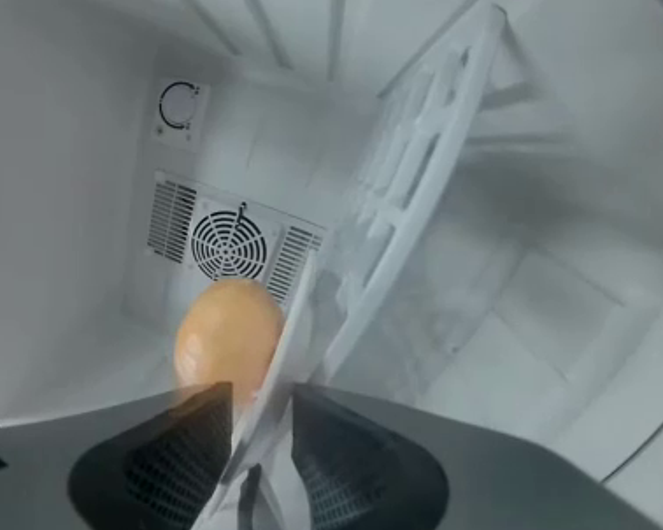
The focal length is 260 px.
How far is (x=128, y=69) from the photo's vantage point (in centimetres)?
14.6

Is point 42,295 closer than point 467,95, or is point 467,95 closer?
point 467,95

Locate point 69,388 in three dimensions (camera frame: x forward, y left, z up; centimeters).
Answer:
(17.9, 26.5, -14.0)

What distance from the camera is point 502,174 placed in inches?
8.86

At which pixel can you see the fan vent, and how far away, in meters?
[232,236], 0.246 meters

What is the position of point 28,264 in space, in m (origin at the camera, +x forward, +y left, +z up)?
(0.124, 0.236, -0.002)

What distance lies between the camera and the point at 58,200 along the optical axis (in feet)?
0.450

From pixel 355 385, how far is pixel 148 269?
0.292m

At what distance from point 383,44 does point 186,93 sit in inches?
7.42

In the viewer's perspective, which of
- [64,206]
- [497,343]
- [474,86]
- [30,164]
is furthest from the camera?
[497,343]

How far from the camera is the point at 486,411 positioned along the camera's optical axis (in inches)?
7.93

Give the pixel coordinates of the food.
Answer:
[227,336]

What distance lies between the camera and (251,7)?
0.303 feet

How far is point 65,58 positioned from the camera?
0.088 meters

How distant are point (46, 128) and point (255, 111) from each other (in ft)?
0.557

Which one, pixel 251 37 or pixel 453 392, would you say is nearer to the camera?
pixel 251 37

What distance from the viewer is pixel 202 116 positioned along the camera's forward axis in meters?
0.203

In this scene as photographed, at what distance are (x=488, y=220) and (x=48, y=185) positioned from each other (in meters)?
0.384

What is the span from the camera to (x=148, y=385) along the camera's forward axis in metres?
0.243
